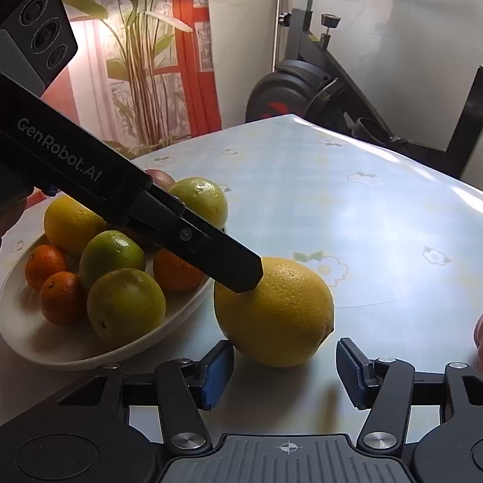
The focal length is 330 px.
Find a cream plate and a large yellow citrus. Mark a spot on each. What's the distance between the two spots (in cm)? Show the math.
Cream plate: at (39, 344), depth: about 17.5 cm
Large yellow citrus: at (274, 313), depth: about 12.6 cm
Gap in the image plane: about 17.2 cm
Depth gap = 17.5 - 12.6 = 4.9 cm
Distance = sqrt(gap in the image plane^2 + depth gap^2) = sqrt(17.2^2 + 4.9^2) = 17.9 cm
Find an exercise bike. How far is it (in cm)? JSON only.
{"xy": [354, 86], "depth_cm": 77.8}
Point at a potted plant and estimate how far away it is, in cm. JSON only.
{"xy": [139, 52], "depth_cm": 58.9}
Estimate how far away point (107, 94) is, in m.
0.596
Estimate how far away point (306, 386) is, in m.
0.165
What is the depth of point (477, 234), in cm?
26.5
